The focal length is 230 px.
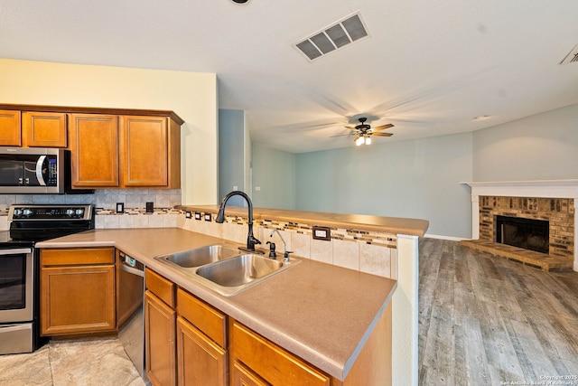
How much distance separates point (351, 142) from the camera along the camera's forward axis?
20.7 feet

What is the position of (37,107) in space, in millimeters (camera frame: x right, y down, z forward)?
(-2251, -768, 2049)

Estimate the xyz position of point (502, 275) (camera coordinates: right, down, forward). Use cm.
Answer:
(319, 123, 342)

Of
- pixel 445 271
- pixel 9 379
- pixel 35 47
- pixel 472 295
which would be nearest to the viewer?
pixel 9 379

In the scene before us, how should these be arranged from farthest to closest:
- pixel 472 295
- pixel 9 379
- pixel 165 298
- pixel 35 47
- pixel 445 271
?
pixel 445 271 > pixel 472 295 > pixel 35 47 > pixel 9 379 > pixel 165 298

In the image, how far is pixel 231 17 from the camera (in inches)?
71.0

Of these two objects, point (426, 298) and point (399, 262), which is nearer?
point (399, 262)

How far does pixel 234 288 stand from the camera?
3.27 feet

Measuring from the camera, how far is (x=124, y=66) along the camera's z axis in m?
2.50

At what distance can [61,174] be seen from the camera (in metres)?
2.06

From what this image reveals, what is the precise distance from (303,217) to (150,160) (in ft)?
5.64

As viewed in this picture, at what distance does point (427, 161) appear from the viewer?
5.81 m

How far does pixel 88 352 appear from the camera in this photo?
182cm

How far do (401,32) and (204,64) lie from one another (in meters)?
1.96

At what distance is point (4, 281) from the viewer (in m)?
1.74

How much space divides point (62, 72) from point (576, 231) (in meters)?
7.28

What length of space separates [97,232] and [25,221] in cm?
73

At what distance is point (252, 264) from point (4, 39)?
9.82 feet

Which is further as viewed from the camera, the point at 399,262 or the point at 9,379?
the point at 9,379

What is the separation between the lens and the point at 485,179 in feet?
16.4

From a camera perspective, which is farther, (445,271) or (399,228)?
(445,271)

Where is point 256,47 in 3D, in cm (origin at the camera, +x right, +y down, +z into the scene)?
(-32, -139, 219)

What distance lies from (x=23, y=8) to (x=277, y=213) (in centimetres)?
243
